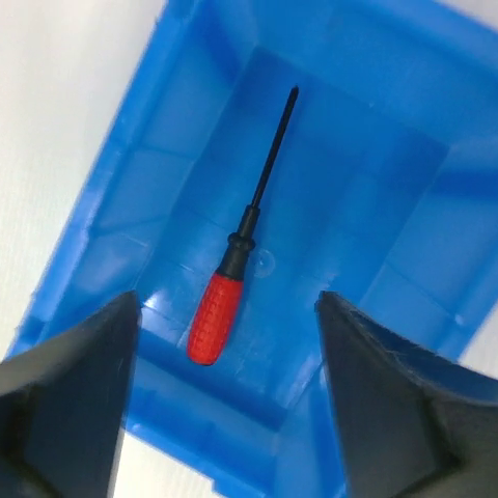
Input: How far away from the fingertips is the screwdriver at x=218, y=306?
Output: Around 4.5in to the screwdriver at x=218, y=306.
